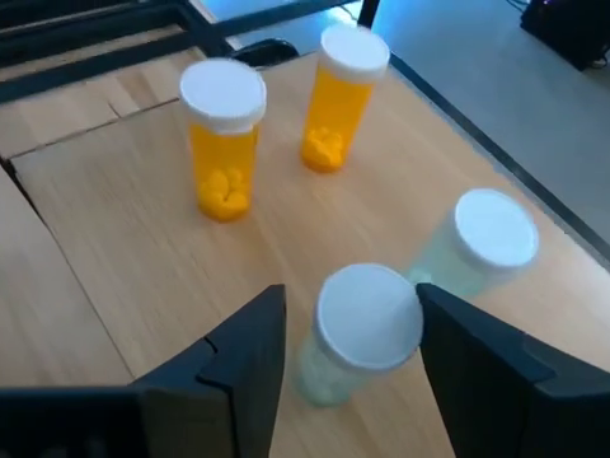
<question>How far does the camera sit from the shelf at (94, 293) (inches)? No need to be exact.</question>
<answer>Approximately 6in</answer>
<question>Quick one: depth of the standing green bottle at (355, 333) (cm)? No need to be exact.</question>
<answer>Approximately 9cm</answer>
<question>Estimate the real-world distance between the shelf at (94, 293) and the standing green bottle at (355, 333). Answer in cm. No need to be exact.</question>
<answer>Approximately 10cm</answer>
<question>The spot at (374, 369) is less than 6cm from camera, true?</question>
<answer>No</answer>
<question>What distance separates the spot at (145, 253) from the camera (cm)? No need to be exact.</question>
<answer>Approximately 16cm</answer>
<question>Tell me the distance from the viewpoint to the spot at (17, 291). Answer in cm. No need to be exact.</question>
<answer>Approximately 29cm</answer>
